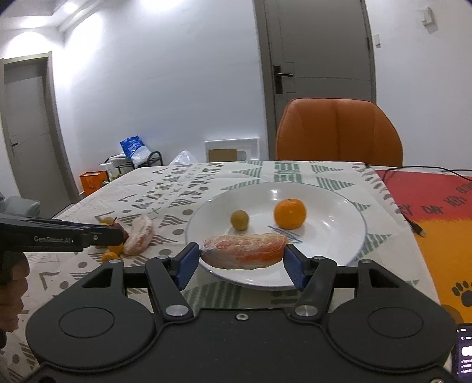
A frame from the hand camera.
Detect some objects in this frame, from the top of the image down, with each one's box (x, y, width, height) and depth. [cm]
1. gray door: [255, 0, 120, 125], 133.0 cm
2. brown leather chair: [276, 98, 127, 68], 71.6 cm
3. blue plastic package: [120, 136, 31, 30], 183.8 cm
4. clear plastic bag: [170, 150, 28, 15], 174.2 cm
5. orange box: [80, 171, 28, 25], 215.8 cm
6. white plate: [185, 182, 181, 108], 25.7 cm
7. orange fruit: [274, 199, 33, 31], 27.0 cm
8. small yellow fruit: [230, 210, 19, 21], 28.4 cm
9. small yellow fruit: [100, 217, 15, 8], 31.7 cm
10. small yellow fruit: [108, 243, 16, 12], 25.6 cm
11. small yellow fruit: [101, 252, 19, 11], 23.5 cm

